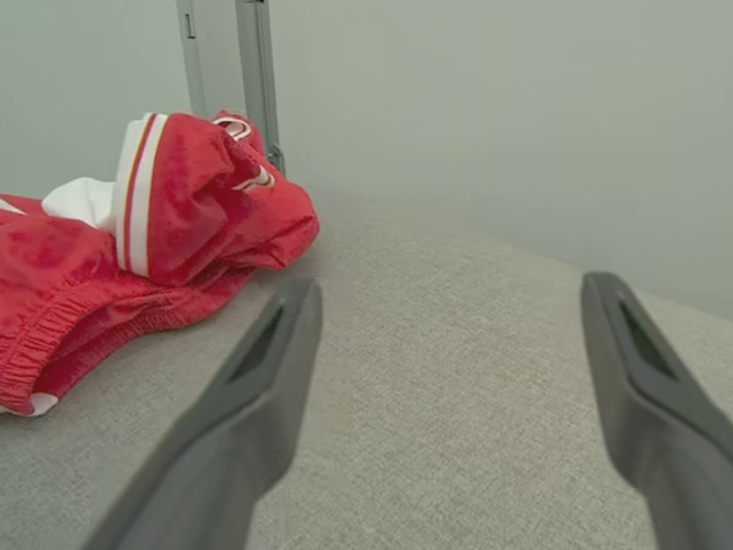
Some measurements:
Point to the garment. (33, 285)
What is the distance between the camera and the point at (307, 104)? Tell me briefly. The point at (307, 104) appears at a camera distance of 1031 millimeters.
Compared with the point at (417, 447), is the point at (255, 468) farther from the camera? (yes/no) No
